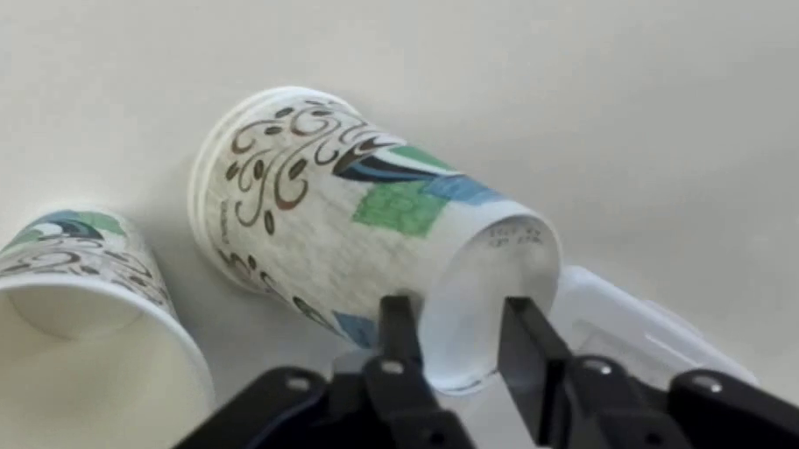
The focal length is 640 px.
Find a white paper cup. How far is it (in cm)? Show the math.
Location: (339, 220)
Endpoints: (319, 323), (420, 149)
Apparent size = √((420 − 319)² + (323 − 149)²) = 201 px
True size ≈ 6.8 cm
Depth = focal length × true size ÷ apparent size = 640 × 6.8 ÷ 201 = 21.7 cm
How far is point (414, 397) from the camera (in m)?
0.117
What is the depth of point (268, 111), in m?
0.273
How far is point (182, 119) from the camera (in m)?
0.277
